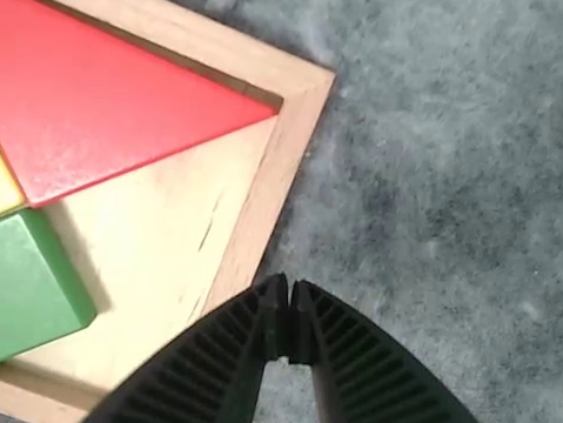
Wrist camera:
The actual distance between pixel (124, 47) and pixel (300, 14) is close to 0.046 m.
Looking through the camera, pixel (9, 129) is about 0.142 m away.
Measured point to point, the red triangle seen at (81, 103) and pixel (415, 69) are 0.088 m apart.
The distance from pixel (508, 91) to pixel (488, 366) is 0.083 m.
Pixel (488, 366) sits 0.159 m from the camera.
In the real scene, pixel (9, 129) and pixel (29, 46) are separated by 0.022 m, point to point.
